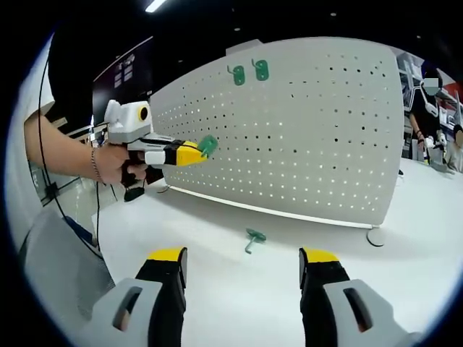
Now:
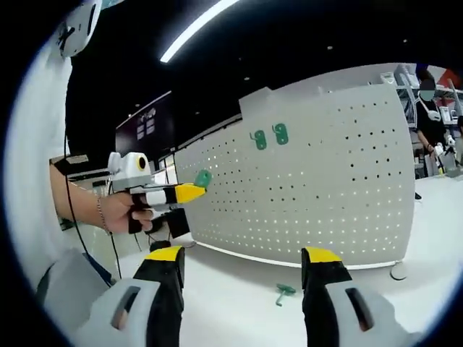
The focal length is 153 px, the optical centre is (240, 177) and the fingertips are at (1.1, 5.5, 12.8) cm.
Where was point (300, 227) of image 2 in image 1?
[274, 179]
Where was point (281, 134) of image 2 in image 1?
[262, 70]
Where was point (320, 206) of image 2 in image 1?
[297, 161]
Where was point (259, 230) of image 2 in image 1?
[232, 180]
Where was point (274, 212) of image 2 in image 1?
[248, 158]
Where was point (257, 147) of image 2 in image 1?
[234, 82]
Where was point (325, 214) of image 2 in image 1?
[302, 168]
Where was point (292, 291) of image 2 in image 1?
[262, 238]
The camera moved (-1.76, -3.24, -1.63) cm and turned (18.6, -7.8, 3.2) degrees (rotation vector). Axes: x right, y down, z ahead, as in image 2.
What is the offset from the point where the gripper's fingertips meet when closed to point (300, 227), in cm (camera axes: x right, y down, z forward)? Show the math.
Same point in image 1: (274, 179)
Lens distortion: small
With the camera's turn undone = (274, 179) rotated by (-18.6, 7.8, -3.2) degrees = (301, 229)
Parallax in y = 229 - 227 = 2 px, too small to triangulate
Depth by eye ≈ 30.3 cm
Right of the camera ≈ 13.1 cm
Down from the camera ≈ 10.9 cm
From the fingertips = (right, down, depth) - fingertips = (13.1, 10.9, 30.3) - (1.1, 5.5, 12.8) = (12.0, 5.4, 17.5) cm
Would closing now pinch that exact spot? no
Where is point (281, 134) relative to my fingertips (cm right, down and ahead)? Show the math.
Same point in image 1: (262, 70)
Lens distortion: too large to triangulate
Depth by eye ≈ 30.2 cm
Right of the camera ≈ 8.6 cm
Down from the camera ≈ -8.9 cm
From the fingertips = (right, down, depth) - fingertips = (8.6, -8.9, 30.2) - (1.1, 5.5, 12.8) = (7.5, -14.4, 17.4) cm
Would closing now pinch that exact spot? no
